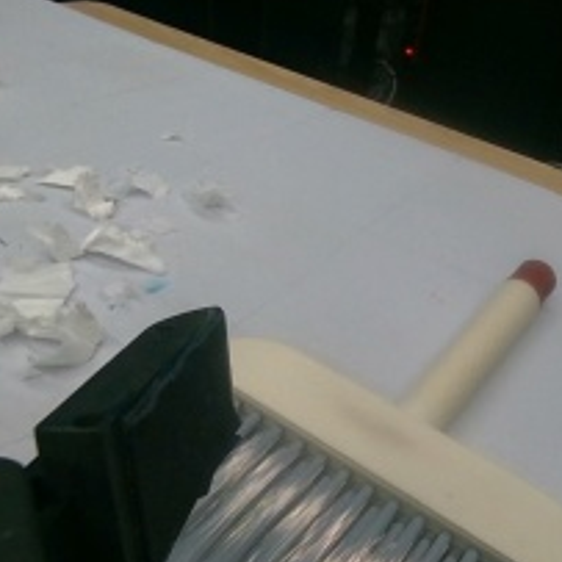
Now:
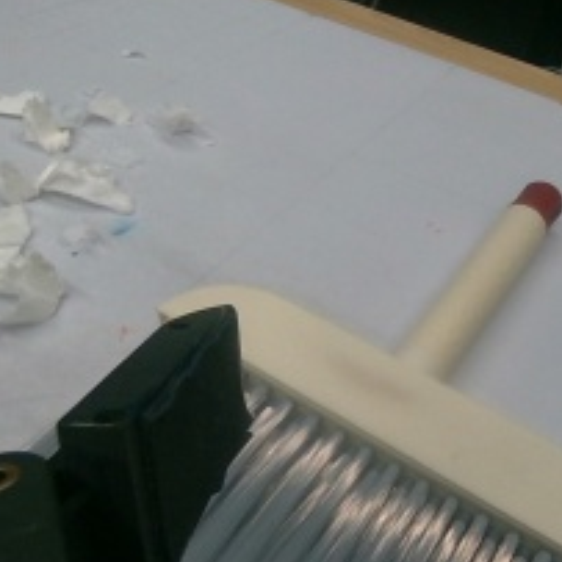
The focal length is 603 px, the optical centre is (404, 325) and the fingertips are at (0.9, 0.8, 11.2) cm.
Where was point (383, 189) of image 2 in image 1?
[391, 262]
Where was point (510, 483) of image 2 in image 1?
[499, 522]
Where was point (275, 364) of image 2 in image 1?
[288, 407]
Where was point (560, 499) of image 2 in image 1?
[545, 539]
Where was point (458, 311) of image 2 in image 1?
[457, 371]
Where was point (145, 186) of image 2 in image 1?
[177, 251]
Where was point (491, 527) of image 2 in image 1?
out of view
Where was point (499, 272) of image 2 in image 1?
[495, 338]
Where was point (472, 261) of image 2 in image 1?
[470, 327]
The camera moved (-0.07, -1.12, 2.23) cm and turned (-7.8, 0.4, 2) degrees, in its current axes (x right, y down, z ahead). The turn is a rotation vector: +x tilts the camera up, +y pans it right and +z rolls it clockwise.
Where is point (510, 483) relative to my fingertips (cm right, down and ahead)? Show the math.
Same point in image 1: (499, 522)
Lens distortion: small
Without the rotation = (499, 522) rotated by (7.8, -0.4, -2) degrees = (497, 431)
Parallax in y = 431 - 483 = -52 px
Pixels from centre = 431 - 325 = 106 px
Depth = (focal length · move down - pixels from centre · move ahead) / parallax = (603 · (-1.12) - 106 · 2.23) / (-52) = (-675.36 - 236.38) / (-52) = -911.74 / (-52) = 17.5 cm
Right of the camera = (x - centre x) · depth / focal length = (510 - 404) · 17.5 / 603 = 3.1 cm
Down from the camera = (y - centre y) · depth / focal length = (483 - 325) · 17.5 / 603 = 4.6 cm
From the fingertips = (right, down, depth) - fingertips = (3.1, 4.6, 17.5) - (0.9, 0.8, 11.2) = (2.2, 3.8, 6.3) cm
Would the fingertips close on that exact spot? no
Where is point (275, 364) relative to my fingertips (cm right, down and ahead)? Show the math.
Same point in image 1: (288, 407)
Lens distortion: small
Without the rotation = (288, 407) rotated by (7.8, -0.4, -2) degrees = (286, 329)
Parallax in y = 329 - 364 = -35 px
Pixels from centre = 329 - 325 = 4 px
Depth = (focal length · move down - pixels from centre · move ahead) / parallax = (603 · (-1.12) - 4 · 2.23) / (-35) = (-675.36 - 8.92) / (-35) = -684.28 / (-35) = 19.6 cm
Right of the camera = (x - centre x) · depth / focal length = (275 - 404) · 19.6 / 603 = -4.2 cm
Down from the camera = (y - centre y) · depth / focal length = (364 - 325) · 19.6 / 603 = 1.3 cm
From the fingertips = (right, down, depth) - fingertips = (-4.2, 1.3, 19.6) - (0.9, 0.8, 11.2) = (-5.1, 0.5, 8.4) cm
Would the fingertips close on that exact spot? no
